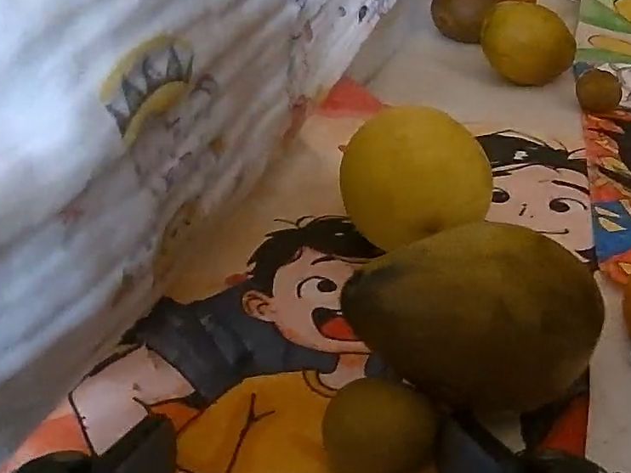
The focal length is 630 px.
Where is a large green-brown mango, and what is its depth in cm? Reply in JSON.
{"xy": [476, 318], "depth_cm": 14.1}
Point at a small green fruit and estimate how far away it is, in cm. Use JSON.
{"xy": [378, 429], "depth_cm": 14.8}
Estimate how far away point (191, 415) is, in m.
0.17
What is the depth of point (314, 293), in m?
0.22
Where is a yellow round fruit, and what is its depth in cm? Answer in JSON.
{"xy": [414, 181], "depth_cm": 20.6}
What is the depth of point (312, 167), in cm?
27.9
